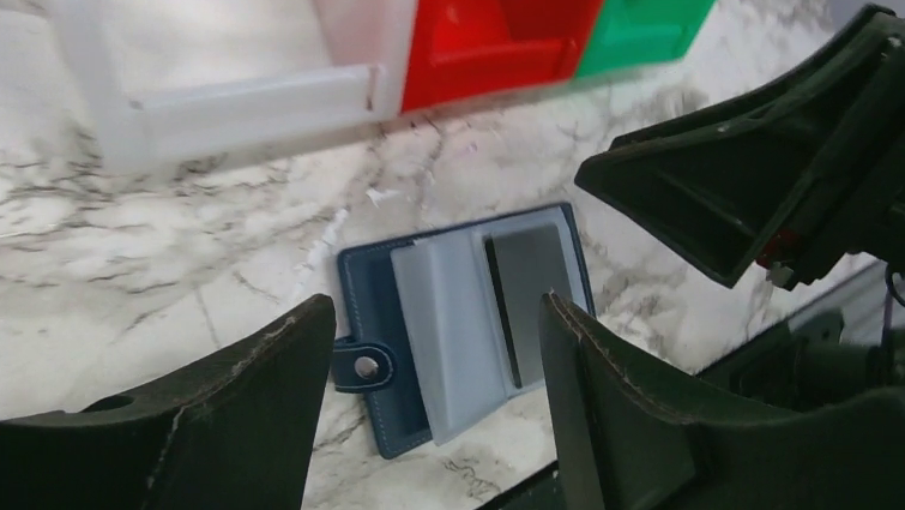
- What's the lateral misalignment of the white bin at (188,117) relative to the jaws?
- 9.1 cm to the left
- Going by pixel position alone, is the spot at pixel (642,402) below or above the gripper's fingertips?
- below
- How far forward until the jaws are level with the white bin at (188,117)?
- approx. 7.2 cm
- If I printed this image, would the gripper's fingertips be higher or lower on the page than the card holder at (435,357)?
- higher
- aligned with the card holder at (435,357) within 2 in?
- no
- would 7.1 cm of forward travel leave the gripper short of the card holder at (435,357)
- no
